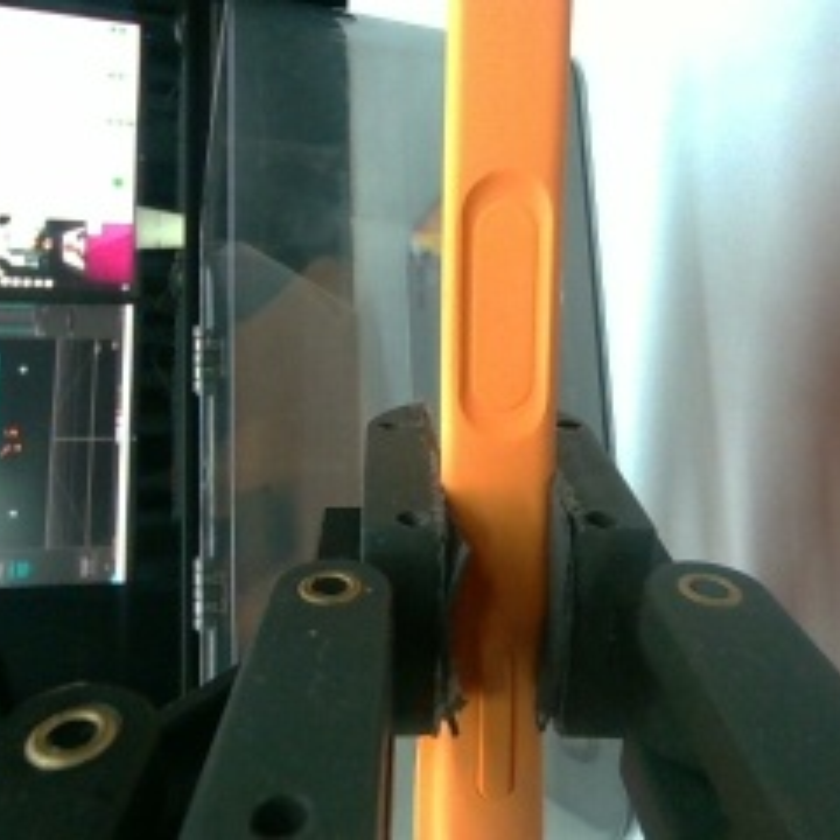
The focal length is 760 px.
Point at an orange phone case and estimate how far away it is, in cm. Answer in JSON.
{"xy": [481, 439], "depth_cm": 8.5}
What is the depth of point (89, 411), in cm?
141.2
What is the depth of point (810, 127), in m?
0.142
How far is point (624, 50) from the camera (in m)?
0.199
